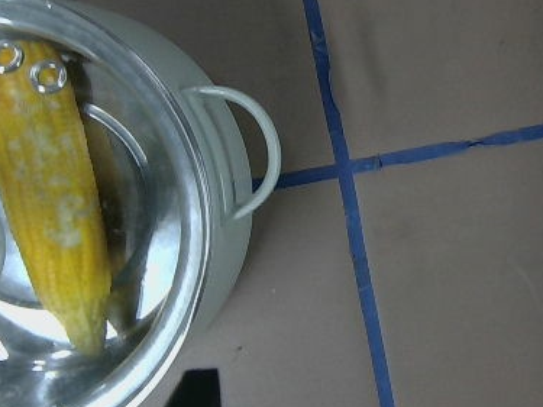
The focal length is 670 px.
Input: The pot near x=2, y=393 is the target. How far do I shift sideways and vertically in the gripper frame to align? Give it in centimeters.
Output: left 21, down 11
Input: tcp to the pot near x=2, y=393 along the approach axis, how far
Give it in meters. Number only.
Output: 0.20
